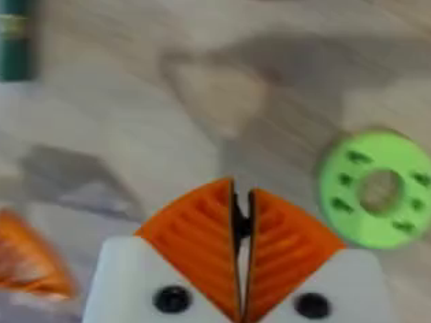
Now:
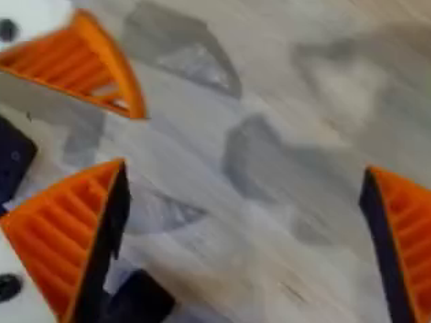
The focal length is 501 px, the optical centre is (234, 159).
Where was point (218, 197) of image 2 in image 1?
hidden
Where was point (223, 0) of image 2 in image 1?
[114, 138]
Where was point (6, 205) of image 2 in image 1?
out of view
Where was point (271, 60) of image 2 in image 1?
[167, 186]
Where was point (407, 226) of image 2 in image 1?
on the gripper
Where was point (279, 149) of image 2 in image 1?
hidden
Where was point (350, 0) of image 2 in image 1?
[229, 127]
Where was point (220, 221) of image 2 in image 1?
out of view
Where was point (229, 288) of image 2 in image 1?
out of view
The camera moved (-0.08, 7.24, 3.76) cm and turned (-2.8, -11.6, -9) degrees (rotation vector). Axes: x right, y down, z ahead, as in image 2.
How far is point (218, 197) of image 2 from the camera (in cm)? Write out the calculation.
Same point in image 1: hidden, so can't triangulate
Depth ≈ 40.2 cm
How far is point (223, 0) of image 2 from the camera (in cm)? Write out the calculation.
Same point in image 1: (114, 138)
Lens distortion: small
Without the rotation = (114, 138) rotated by (2.8, 11.6, 9) degrees = (224, 104)
Disparity in y = 104 − 0 = 104 px
Pixels from centre = 104 − 159 = -55 px
Depth = (focal length × move down − pixels from centre × move ahead) ÷ disparity = (501 × 7.24 − (-55) × 3.76) ÷ 104 = (3627.24 − (-206.8)) ÷ 104 = 3834.04 ÷ 104 = 36.9 cm
